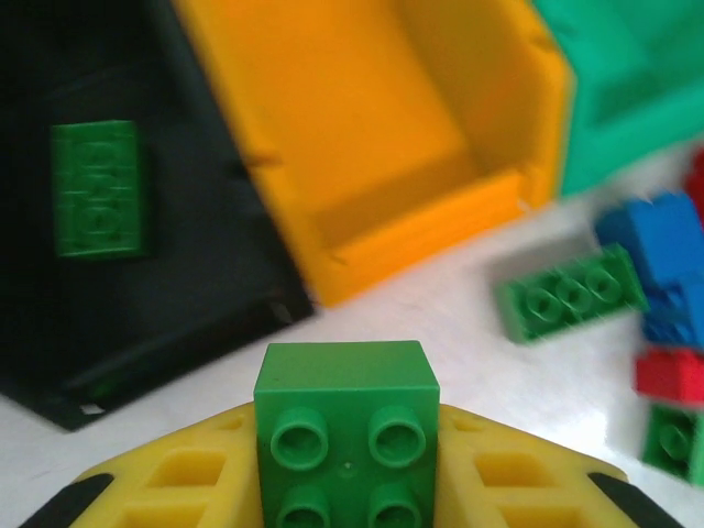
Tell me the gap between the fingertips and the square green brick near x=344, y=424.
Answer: Close to 0.017 meters.
